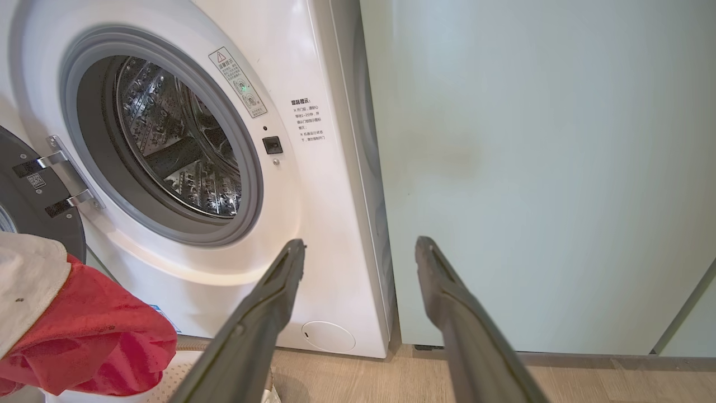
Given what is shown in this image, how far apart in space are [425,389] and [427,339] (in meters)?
0.113

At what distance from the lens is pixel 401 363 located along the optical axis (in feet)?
1.873

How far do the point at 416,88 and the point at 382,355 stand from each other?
0.504 meters

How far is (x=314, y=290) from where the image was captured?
1.549 feet

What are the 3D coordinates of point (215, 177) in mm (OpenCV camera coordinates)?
(-354, -63, 687)

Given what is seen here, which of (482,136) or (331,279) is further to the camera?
(331,279)

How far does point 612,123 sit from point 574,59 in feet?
0.260

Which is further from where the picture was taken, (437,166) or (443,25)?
(437,166)

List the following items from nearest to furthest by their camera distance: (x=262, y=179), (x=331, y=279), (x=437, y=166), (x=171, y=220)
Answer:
(x=437, y=166), (x=262, y=179), (x=331, y=279), (x=171, y=220)

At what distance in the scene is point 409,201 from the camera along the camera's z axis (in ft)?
1.134

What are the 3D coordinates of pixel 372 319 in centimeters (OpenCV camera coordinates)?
(2.8, 20.6, 48.4)

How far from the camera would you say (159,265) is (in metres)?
0.536

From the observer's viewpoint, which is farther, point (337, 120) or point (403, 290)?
point (403, 290)

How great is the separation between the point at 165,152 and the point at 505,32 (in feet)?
2.260

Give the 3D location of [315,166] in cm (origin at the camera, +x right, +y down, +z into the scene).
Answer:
(-5.0, -4.4, 33.7)

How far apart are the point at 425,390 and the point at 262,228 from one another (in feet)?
1.428

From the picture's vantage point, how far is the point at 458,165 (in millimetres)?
310

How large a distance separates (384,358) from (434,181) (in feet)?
1.452

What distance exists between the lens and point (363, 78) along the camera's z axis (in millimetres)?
289

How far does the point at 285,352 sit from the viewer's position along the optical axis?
628 millimetres

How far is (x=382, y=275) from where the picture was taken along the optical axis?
1.433 ft

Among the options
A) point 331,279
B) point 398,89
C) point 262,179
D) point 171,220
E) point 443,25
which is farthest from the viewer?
point 171,220

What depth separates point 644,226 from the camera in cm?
31.1
